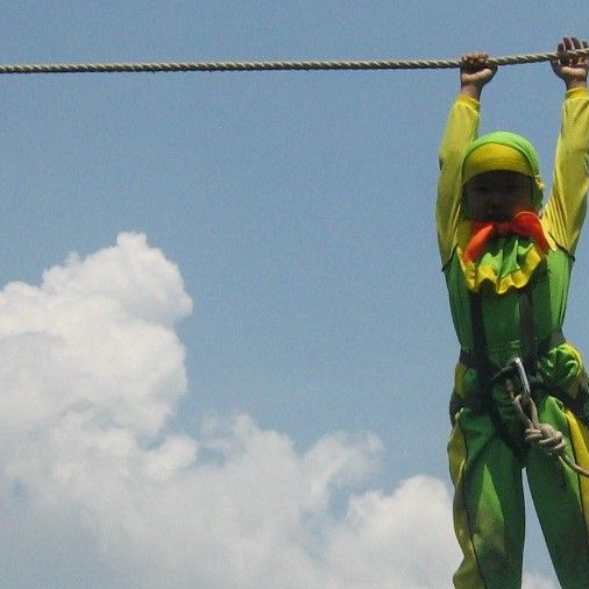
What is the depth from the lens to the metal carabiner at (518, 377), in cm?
558.2
